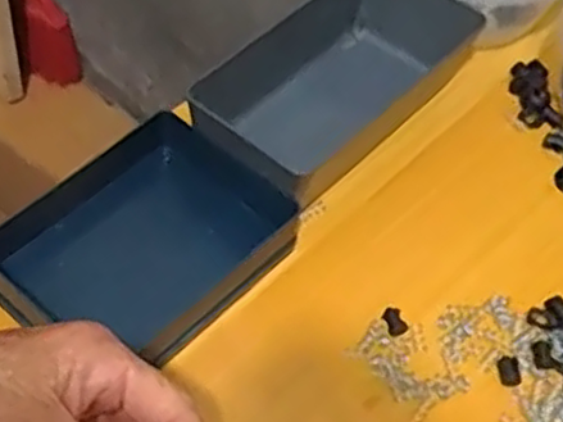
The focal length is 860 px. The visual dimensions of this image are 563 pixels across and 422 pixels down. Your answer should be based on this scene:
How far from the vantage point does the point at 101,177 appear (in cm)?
48.7

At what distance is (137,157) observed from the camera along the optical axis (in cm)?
49.9

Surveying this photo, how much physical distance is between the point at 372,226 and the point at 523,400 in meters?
0.126

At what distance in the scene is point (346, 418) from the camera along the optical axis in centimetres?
43.0

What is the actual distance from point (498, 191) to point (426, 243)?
0.212 ft

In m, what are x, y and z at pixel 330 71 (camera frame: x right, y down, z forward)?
(0.030, -0.092, 0.588)

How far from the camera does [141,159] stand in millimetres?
501

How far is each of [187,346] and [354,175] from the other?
0.159 m

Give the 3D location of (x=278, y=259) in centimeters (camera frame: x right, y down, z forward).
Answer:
(-0.3, 2.7, 48.6)

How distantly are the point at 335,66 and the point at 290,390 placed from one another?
24.6cm

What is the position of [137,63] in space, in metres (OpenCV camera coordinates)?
(-0.201, -0.205, 1.184)

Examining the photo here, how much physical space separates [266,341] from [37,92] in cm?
94.8

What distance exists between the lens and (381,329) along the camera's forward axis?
0.464 meters

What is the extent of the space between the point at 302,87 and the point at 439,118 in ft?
0.293

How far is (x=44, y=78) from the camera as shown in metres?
1.289

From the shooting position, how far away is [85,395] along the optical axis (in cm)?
30.8

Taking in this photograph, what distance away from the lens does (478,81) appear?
599 mm

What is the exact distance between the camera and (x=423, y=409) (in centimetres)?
44.0
